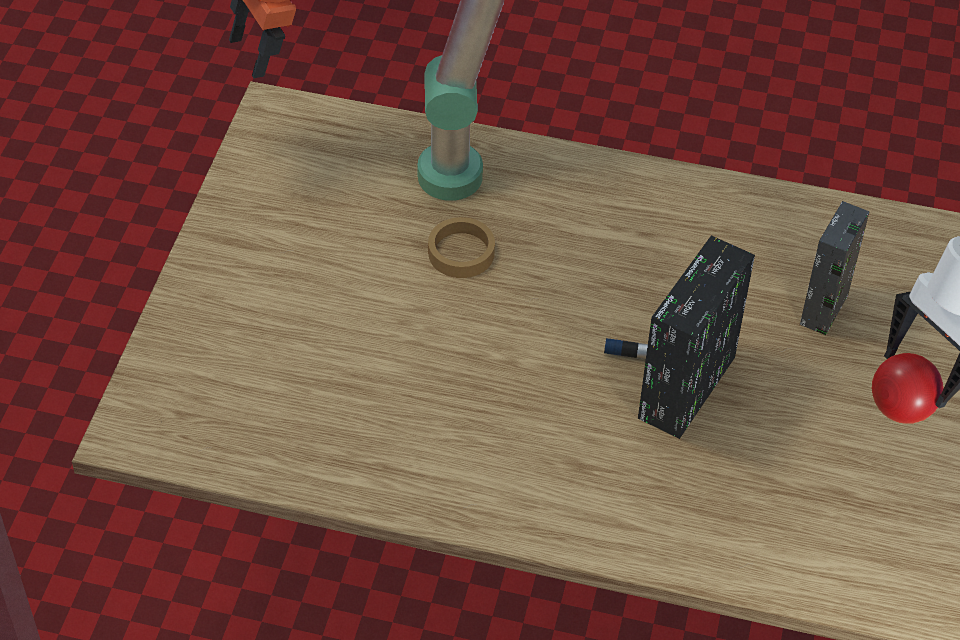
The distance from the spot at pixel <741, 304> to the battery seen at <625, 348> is eighteen centimetres.
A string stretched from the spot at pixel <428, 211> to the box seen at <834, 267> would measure sixty centimetres.
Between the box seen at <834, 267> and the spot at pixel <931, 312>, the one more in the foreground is the spot at pixel <931, 312>.
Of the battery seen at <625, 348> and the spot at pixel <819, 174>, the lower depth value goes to the battery seen at <625, 348>.
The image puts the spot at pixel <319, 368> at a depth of two hundred fifty-six centimetres.
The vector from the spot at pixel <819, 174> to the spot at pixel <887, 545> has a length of one hundred eighty-two centimetres.
